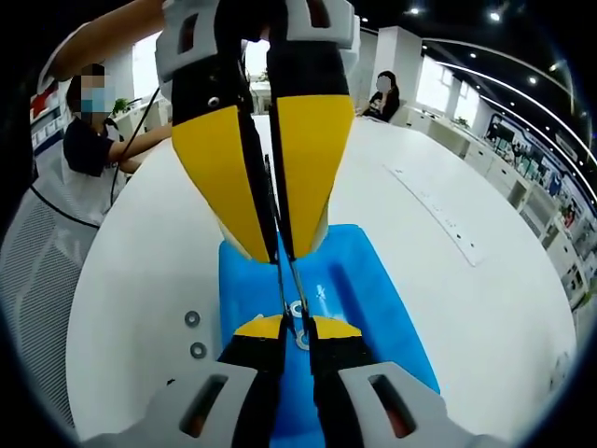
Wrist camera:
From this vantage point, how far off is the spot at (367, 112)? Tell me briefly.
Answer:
Roughly 188.4 cm.
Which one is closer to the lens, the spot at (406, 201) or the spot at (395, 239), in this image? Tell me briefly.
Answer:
The spot at (395, 239), I think.
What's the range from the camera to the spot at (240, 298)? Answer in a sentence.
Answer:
I'd estimate 16.2 cm.
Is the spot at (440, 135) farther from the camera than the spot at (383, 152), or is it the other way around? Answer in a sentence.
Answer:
The spot at (440, 135) is further.
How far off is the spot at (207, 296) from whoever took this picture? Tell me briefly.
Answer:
About 16.5 cm from the camera.
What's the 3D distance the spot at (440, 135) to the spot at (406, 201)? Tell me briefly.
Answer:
About 287.9 cm apart.
